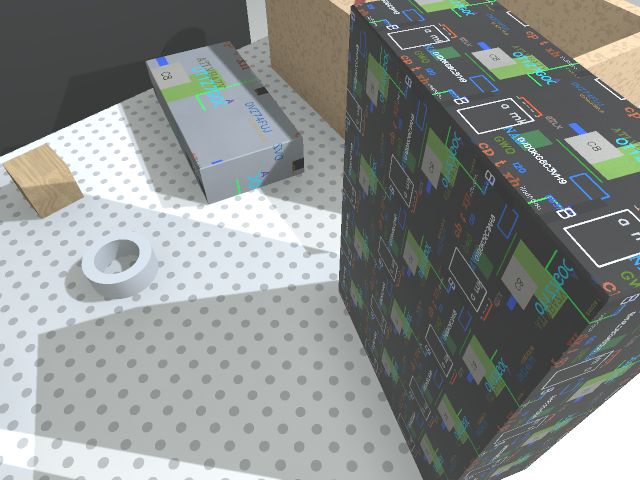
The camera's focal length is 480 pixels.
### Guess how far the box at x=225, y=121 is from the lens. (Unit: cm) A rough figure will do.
41 cm.

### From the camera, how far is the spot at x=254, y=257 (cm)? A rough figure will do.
37 cm.

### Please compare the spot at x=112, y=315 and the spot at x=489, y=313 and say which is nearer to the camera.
The spot at x=489, y=313.

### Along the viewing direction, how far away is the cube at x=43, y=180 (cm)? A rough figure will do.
38 cm.

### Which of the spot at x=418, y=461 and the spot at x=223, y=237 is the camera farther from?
The spot at x=223, y=237.

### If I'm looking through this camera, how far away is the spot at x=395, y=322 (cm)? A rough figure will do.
24 cm.

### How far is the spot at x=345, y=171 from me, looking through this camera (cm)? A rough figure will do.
26 cm.

